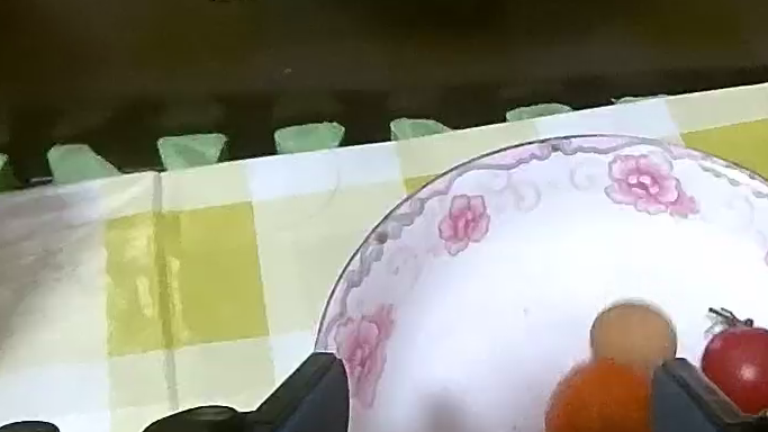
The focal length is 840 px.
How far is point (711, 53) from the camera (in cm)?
33.6
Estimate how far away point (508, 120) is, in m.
0.325
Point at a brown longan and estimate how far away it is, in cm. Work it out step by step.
Location: (632, 333)
Edge pixels: (592, 322), (677, 347)
Span in the image = √((677 - 592)² + (347 - 322)²) = 89 px
Actual span ≈ 2.6 cm
Distance from the camera = focal length × actual span / span in the image = 840 × 2.6 / 89 = 24.5 cm
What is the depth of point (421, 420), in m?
0.230
